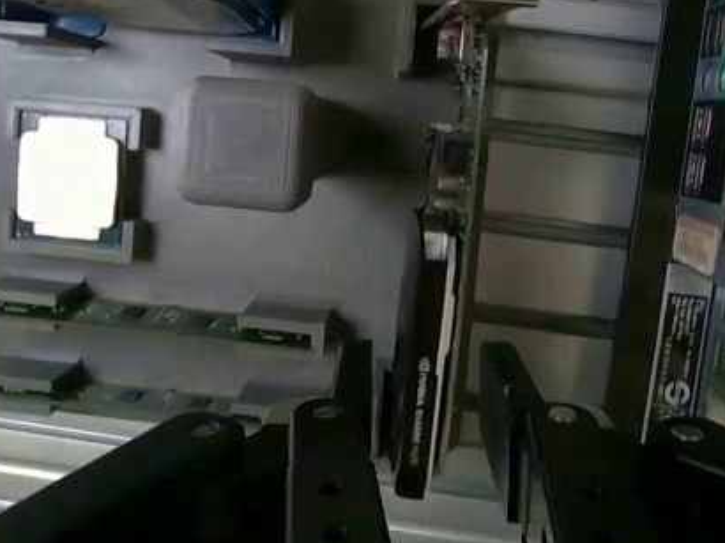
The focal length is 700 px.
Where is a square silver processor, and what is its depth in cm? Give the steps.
Position in the image: (66, 158)
Edges: (64, 237), (72, 119)
Apparent size = sqrt((72 - 64)^2 + (237 - 119)^2) = 118 px
Actual size: about 5.0 cm
Distance = focal length * actual size / apparent size = 700 * 5.0 / 118 = 29.7 cm
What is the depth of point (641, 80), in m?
0.291
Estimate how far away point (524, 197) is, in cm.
29.7
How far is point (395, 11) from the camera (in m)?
0.289
